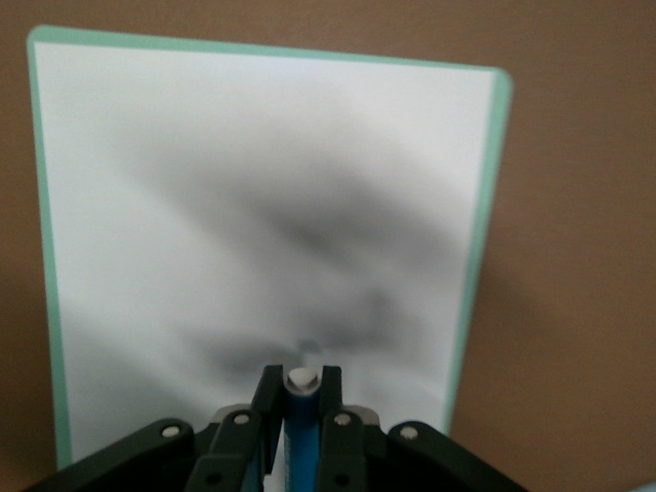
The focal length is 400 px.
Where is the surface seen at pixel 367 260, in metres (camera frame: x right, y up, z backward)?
(0.019, -0.007, -0.200)

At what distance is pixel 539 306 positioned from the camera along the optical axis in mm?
204

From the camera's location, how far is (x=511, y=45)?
0.585 ft

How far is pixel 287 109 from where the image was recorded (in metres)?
0.186

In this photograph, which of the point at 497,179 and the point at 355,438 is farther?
the point at 497,179

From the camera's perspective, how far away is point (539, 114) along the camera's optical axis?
0.184m

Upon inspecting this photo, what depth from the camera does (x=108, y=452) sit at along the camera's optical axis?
4.03 inches

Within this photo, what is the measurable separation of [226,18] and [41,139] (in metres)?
0.108

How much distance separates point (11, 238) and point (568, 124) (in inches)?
11.17

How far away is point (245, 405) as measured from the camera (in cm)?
12.5

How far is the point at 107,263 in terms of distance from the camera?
205mm

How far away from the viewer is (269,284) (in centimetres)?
20.4

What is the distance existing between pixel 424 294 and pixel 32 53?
221 mm

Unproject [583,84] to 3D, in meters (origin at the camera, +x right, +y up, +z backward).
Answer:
(0.117, 0.075, -0.181)

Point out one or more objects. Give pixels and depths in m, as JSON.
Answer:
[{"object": "blue marker", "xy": [299, 416], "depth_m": 0.154}]

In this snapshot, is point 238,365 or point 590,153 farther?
point 238,365

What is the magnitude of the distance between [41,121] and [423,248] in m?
0.197

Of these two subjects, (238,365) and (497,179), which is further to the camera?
(238,365)
